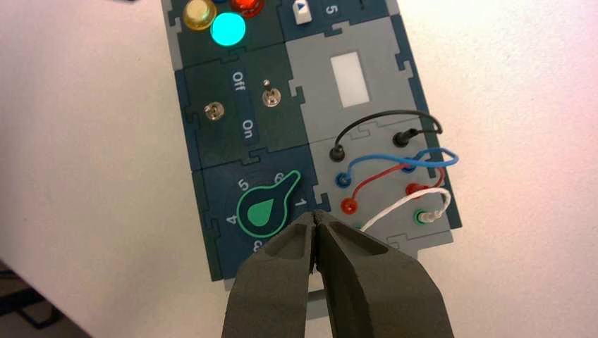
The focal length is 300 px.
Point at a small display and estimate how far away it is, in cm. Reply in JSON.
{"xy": [350, 79], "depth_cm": 27.0}
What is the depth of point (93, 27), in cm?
39.5
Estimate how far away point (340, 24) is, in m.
0.276
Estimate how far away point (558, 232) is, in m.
0.322
